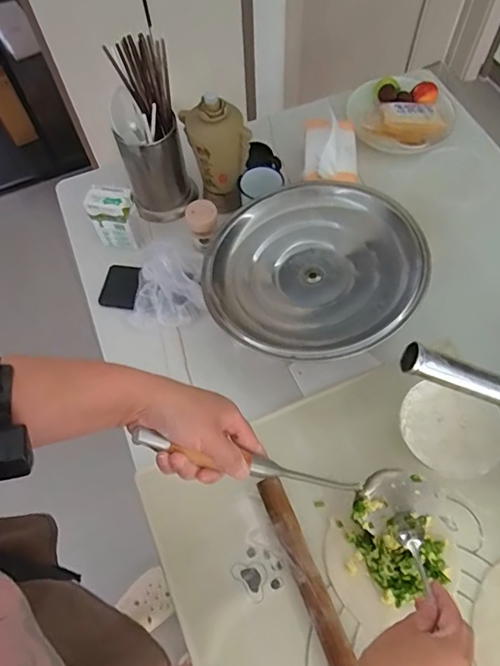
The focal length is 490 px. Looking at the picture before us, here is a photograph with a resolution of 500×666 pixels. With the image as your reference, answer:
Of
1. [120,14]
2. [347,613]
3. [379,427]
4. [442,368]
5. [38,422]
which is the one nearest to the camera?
[38,422]

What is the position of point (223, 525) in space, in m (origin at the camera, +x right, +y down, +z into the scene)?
(-0.035, 0.249, 0.631)

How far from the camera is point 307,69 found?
1821mm

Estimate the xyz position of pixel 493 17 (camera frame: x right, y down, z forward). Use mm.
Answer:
(878, -1141, 1760)

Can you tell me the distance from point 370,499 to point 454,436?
160 millimetres

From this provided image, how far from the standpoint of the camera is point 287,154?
35.33 inches

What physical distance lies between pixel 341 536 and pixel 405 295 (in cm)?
31.6

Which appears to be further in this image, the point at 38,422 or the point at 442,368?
the point at 442,368

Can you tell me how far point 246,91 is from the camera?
159.8 centimetres

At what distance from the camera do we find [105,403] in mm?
396

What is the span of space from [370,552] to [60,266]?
5.495 ft

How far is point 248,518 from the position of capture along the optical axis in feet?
2.068

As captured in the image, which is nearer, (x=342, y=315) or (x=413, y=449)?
(x=413, y=449)

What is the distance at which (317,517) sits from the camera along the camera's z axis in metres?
0.629

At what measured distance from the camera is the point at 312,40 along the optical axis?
1727 mm

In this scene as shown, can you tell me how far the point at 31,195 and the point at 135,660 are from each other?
1.639 metres

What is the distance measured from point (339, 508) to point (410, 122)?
2.152 ft

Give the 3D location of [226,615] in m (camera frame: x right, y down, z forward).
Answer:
(-0.028, 0.338, 0.582)

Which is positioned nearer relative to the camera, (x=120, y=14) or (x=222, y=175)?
(x=222, y=175)

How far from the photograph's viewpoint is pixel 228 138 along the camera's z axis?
27.63 inches

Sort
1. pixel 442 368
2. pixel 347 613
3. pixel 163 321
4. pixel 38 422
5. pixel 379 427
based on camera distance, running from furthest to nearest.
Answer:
pixel 163 321
pixel 379 427
pixel 347 613
pixel 442 368
pixel 38 422

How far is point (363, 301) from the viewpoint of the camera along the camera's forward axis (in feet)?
2.192

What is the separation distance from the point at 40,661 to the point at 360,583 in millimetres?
430
